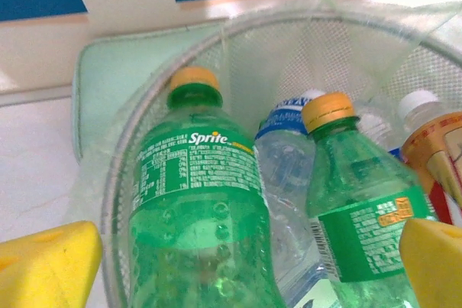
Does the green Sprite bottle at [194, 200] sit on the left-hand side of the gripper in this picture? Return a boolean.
True

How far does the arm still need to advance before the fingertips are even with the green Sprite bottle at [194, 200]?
26 mm.

